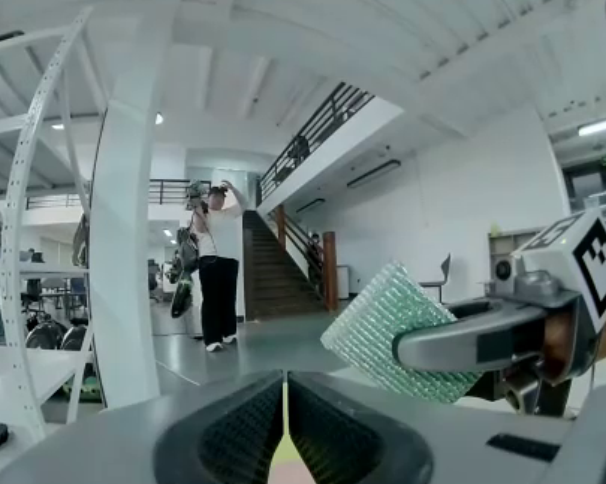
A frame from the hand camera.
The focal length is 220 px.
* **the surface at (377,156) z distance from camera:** 12 ft
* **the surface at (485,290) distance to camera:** 8 ft
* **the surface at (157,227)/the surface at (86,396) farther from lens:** the surface at (157,227)
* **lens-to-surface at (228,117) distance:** 19 ft
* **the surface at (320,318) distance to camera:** 10 ft
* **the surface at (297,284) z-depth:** 13 ft
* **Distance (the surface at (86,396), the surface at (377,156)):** 15 ft
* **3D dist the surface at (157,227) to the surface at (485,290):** 23 ft
